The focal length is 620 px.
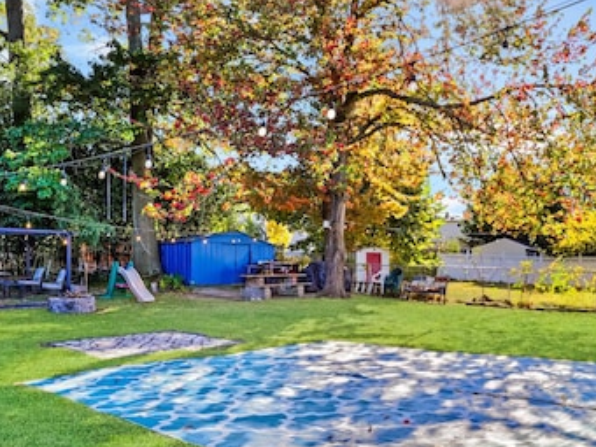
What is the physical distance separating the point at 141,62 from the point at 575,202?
44.7ft

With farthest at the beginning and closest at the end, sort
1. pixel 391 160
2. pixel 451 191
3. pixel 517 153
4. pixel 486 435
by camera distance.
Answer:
pixel 391 160
pixel 451 191
pixel 517 153
pixel 486 435

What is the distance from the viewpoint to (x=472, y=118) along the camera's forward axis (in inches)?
493

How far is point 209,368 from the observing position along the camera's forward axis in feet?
26.1

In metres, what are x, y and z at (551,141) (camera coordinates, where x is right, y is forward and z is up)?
(4.91, 11.70, 1.60)

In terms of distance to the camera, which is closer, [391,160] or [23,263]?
[391,160]

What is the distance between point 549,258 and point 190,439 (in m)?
26.2

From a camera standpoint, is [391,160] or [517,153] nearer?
[517,153]

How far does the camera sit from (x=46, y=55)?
2173 centimetres

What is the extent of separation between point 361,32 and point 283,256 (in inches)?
683

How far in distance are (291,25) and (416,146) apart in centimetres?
449

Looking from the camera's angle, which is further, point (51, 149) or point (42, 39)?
point (42, 39)

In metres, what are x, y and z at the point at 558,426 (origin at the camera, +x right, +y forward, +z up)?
(2.16, 4.83, -1.68)

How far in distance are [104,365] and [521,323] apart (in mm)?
8689

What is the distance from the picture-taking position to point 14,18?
73.1 ft

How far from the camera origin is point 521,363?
7.94 metres

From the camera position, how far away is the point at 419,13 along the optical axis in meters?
17.2

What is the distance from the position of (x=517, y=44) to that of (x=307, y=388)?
10.2 metres

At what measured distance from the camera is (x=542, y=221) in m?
13.6

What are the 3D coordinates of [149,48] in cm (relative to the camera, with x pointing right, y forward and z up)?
(-444, 2047, 533)

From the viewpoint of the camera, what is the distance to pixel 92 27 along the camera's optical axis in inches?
1014

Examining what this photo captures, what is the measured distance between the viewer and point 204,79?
1669cm

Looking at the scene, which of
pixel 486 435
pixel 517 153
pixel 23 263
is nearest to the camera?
pixel 486 435
